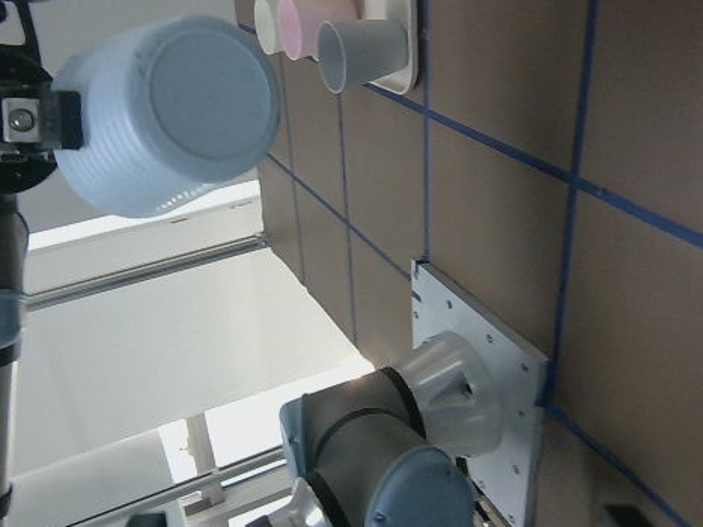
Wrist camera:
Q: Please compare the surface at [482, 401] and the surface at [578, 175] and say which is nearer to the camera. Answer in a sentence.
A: Comparing the surface at [482, 401] with the surface at [578, 175], the nearer to the camera is the surface at [578, 175].
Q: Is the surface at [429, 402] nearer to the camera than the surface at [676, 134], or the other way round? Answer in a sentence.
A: Comparing how far the surface at [676, 134] and the surface at [429, 402] are from the camera, the nearer is the surface at [676, 134].
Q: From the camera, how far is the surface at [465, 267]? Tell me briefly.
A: The surface at [465, 267] is at a depth of 31.3 inches.
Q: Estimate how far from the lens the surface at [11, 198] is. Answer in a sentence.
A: Along the camera's viewing axis, the surface at [11, 198] is 17.8 inches out.
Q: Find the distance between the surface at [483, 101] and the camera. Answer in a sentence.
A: The z-distance from the camera to the surface at [483, 101] is 26.6 inches.
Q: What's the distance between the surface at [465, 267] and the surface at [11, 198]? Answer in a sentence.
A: Measured in 3D, the distance from the surface at [465, 267] to the surface at [11, 198] is 19.5 inches.
